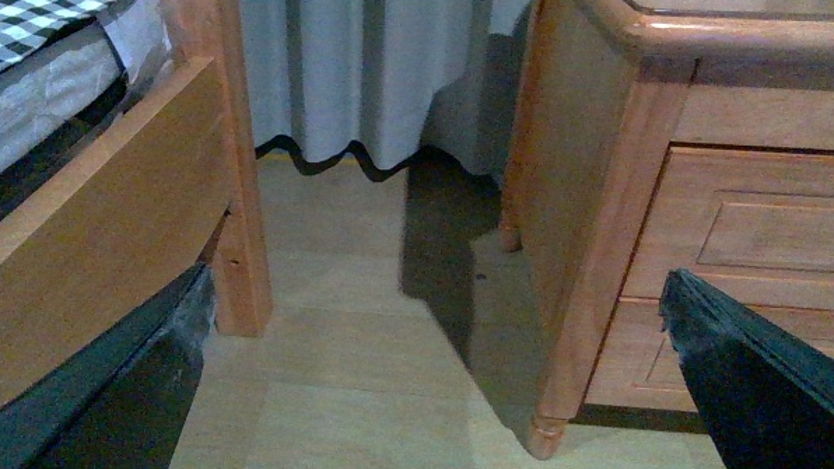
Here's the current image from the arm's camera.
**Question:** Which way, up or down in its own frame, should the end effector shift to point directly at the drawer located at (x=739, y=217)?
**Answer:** It's down in the gripper's frame.

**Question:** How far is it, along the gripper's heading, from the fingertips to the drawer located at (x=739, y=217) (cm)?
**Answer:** 26.3 centimeters or so.

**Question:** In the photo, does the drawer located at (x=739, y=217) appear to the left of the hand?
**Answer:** no

